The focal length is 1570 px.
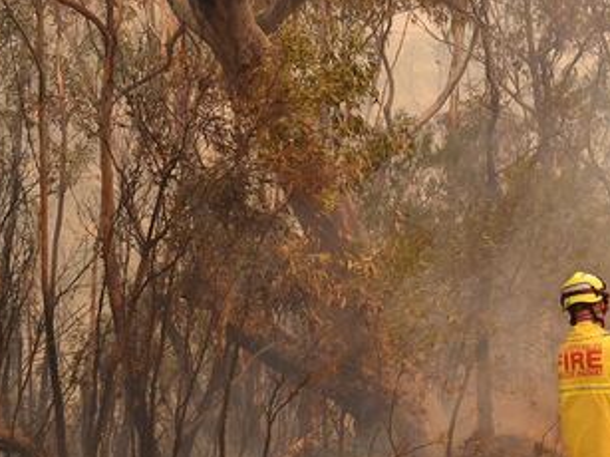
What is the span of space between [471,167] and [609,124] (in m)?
13.8

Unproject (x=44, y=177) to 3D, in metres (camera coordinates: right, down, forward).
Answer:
(-1.93, -0.37, 11.84)

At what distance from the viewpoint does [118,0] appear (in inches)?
628

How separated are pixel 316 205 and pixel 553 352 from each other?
29.8 ft

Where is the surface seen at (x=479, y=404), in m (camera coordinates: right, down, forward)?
(1.93, 1.94, 17.18)

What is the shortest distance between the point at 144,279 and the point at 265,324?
2894 millimetres

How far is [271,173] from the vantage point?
11.8 metres

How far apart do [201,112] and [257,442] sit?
620 cm

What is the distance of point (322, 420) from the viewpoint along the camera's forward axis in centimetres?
1513

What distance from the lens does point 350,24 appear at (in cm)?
1952

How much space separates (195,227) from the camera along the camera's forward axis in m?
11.6

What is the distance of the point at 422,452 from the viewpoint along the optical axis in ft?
53.0

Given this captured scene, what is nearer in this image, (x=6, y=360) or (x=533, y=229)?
(x=6, y=360)

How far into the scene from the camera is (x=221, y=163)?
11.6 metres

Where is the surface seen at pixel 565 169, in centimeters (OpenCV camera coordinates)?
(375, -85, 2257)

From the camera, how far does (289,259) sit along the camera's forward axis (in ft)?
42.7

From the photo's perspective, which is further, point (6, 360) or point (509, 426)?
point (509, 426)

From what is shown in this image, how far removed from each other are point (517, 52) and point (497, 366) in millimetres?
5648

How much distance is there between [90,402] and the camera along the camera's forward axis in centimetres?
1195

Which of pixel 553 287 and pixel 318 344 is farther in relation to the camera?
pixel 553 287

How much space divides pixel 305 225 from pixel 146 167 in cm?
198
